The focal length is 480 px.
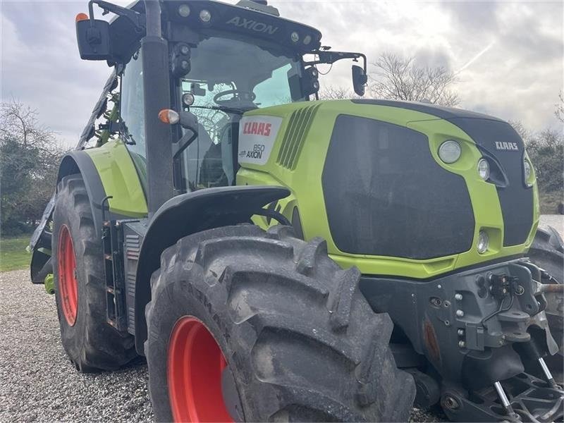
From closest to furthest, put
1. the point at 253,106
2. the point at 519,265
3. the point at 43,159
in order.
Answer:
the point at 519,265, the point at 253,106, the point at 43,159

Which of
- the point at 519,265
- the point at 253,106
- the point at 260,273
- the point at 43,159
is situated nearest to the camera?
the point at 260,273

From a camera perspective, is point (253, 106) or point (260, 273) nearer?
point (260, 273)

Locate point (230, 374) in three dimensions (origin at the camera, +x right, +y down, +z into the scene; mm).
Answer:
(-221, 693, 2053)

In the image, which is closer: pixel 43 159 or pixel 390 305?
pixel 390 305

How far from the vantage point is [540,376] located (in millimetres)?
2537

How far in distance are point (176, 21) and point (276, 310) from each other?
79.6 inches

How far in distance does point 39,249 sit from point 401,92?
1622 centimetres

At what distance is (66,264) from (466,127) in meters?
3.59

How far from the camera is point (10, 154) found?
19.5 m

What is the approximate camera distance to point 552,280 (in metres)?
2.88

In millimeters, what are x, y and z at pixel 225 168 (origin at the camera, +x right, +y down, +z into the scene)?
(-354, -274, 3039)

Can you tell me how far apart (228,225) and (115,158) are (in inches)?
61.4

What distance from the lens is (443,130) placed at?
84.9 inches

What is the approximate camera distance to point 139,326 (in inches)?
105

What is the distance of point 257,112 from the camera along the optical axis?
9.45 ft

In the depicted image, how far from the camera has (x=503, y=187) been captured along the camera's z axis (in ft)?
7.13

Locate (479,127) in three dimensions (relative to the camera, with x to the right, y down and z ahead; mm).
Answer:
(908, -383, 2209)

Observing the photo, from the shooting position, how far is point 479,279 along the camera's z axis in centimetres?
206

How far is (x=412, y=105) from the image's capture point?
2301 mm

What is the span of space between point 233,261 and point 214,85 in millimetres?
1561

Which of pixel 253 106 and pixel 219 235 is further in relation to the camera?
pixel 253 106

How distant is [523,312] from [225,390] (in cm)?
138
